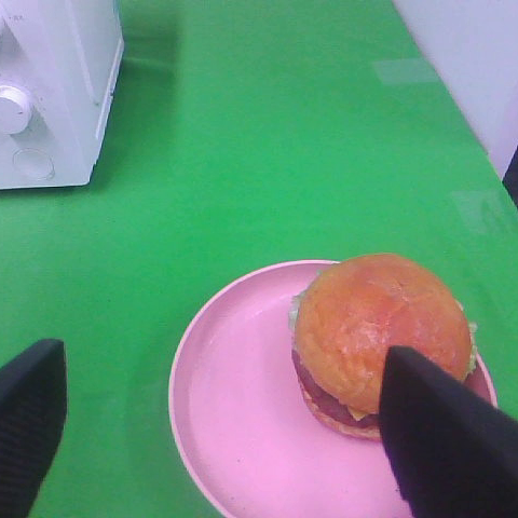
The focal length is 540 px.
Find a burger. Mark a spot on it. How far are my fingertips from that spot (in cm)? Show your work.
Where the fingertips would meet: at (229, 380), depth ≈ 12.0 cm
Burger: at (380, 337), depth ≈ 29.4 cm
Ahead = object depth − fingertip depth = 29.4 − 12.0 = 17.4 cm
Right of the fingertips ≈ 8.2 cm
Down from the fingertips ≈ 2.2 cm
Total distance = √(ahead² + right² + down²) = √(17.4² + 8.2² + 2.2²) = 19.4 cm
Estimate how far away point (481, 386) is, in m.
0.35
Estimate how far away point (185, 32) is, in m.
0.74
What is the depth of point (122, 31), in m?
0.75
